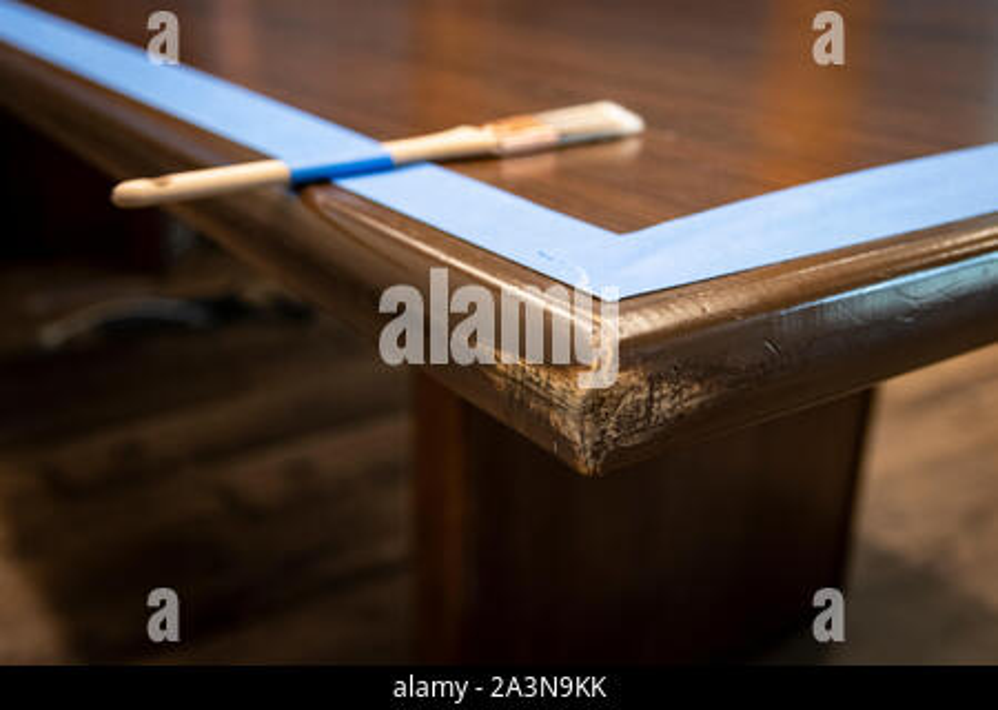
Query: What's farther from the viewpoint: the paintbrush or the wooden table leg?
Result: The wooden table leg
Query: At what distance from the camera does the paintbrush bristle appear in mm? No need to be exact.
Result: About 816 millimetres
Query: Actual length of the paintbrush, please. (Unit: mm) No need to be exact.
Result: About 242 millimetres
